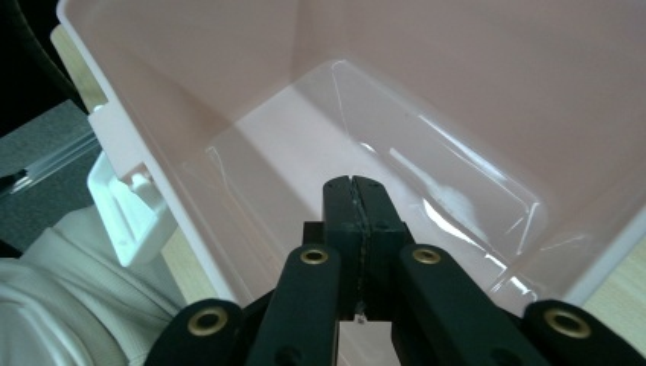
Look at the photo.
the point at <628, 70> or the box at <381, 92> nearer to camera The point at <628, 70>
What's the camera's distance to the point at <319, 41>? Roughly is fine. 10in
